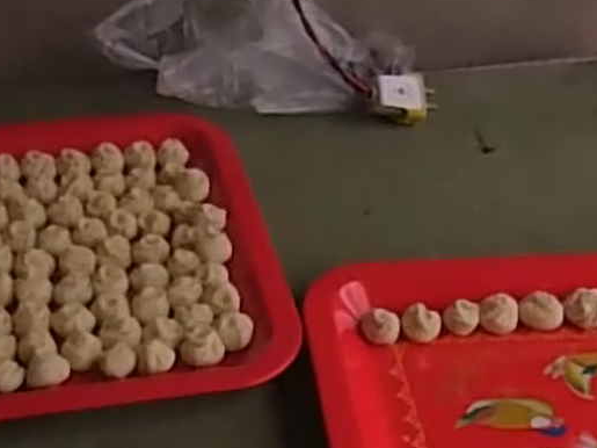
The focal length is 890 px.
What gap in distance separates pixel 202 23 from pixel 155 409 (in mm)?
350

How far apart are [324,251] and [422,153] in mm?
154

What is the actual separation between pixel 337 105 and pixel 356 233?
0.479ft

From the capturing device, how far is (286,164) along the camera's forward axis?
2.170 feet

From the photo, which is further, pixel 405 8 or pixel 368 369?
pixel 405 8

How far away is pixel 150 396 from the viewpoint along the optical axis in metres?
0.48

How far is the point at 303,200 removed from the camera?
634 millimetres

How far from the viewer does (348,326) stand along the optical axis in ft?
1.74

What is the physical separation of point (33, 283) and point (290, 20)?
277 millimetres

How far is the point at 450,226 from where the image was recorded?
630 millimetres

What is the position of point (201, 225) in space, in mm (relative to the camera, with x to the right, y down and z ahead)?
(-63, 2, 571)

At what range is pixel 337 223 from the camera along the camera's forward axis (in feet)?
2.04

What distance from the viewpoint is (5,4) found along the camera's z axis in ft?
2.28

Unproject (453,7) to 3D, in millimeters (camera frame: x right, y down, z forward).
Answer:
(128, -178, 780)

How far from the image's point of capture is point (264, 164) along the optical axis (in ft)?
2.15

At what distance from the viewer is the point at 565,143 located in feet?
2.38

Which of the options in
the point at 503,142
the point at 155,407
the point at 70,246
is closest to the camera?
the point at 155,407

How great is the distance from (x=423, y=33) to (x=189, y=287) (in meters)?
0.36

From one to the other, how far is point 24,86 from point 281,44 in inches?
8.67

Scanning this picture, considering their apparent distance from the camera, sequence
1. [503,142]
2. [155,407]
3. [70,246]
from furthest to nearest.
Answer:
[503,142]
[70,246]
[155,407]

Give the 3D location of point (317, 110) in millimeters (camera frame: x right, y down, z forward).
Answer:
(13, -87, 719)

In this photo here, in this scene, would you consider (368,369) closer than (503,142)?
Yes
